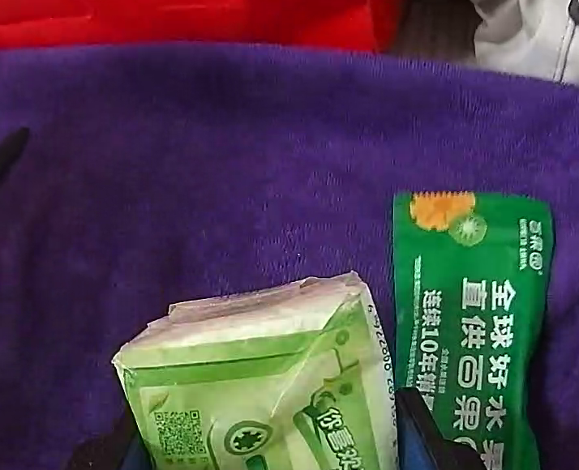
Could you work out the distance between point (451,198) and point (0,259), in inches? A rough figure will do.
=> 7
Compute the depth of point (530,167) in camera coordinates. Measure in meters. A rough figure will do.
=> 0.16
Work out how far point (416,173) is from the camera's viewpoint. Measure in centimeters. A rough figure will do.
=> 18
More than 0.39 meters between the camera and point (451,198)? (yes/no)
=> no
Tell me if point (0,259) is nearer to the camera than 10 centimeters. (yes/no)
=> no
